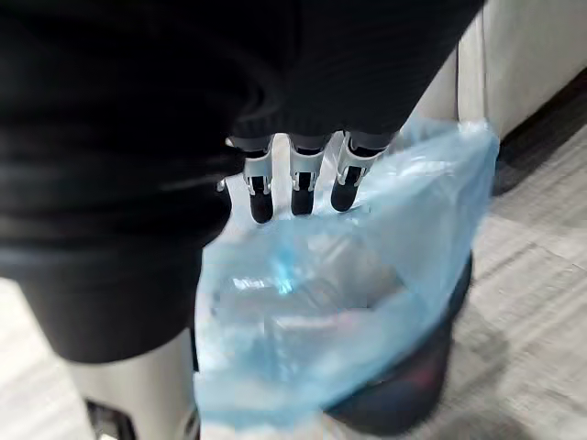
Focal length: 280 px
Q1. How far does the camera sit from the spot at pixel (200, 358)? (Unit: m)
A1. Roughly 0.219 m.

Q2. Which is farther out, the spot at pixel (257, 99) or the spot at pixel (473, 29)?
A2. The spot at pixel (473, 29).

Q3. Distance, the spot at pixel (200, 358) to the spot at pixel (473, 29)? (Unit: m)
A3. Roughly 0.467 m.

Q4. What's the depth to the spot at pixel (489, 338)? (Unit: m)
A4. Roughly 0.365 m.

Q5. the spot at pixel (22, 170) vs the spot at pixel (147, 423), which is further away
A5. The spot at pixel (147, 423).

Q6. Under 0.2 m from the camera, the spot at pixel (570, 227)?
A6. No.

